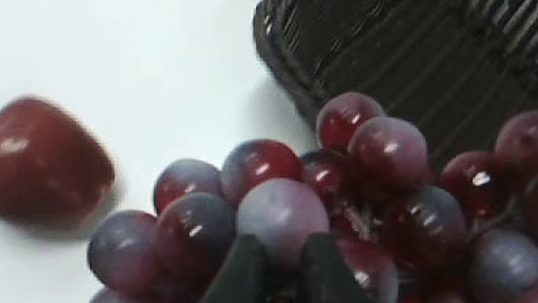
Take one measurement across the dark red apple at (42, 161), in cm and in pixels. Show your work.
Physical span ~ 6.8 cm
Endpoints: (0, 216), (75, 120)
Span in the image = sqrt((75 - 0)**2 + (216 - 120)**2) = 122 px
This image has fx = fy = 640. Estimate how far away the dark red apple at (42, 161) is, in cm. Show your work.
Distance = focal length * physical span / span in the image = 640 * 6.8 / 122 = 35.7 cm
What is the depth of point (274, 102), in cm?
44.2
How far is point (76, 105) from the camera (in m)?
0.437
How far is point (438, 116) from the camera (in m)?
0.437
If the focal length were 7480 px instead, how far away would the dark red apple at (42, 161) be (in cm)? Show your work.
Distance = focal length * physical span / span in the image = 7480 * 6.8 / 122 = 416.9 cm
